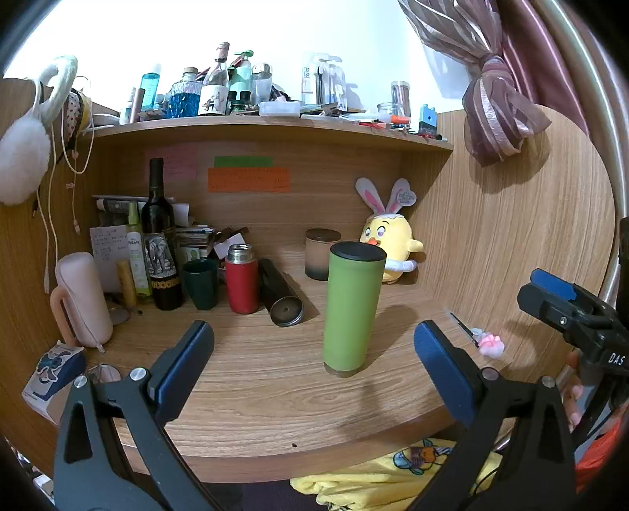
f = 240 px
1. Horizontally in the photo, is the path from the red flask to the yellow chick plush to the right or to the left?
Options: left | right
right
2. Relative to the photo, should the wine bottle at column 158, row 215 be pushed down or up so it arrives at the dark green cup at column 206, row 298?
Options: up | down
down
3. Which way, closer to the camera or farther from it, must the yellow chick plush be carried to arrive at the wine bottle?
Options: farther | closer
closer
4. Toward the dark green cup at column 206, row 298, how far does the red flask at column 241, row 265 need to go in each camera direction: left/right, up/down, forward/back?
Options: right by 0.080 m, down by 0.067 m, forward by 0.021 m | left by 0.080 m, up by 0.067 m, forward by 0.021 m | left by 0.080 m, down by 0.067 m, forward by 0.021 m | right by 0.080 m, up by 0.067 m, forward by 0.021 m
left by 0.080 m, down by 0.067 m, forward by 0.021 m
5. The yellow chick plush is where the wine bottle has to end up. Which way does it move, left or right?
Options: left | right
right
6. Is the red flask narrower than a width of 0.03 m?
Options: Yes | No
No
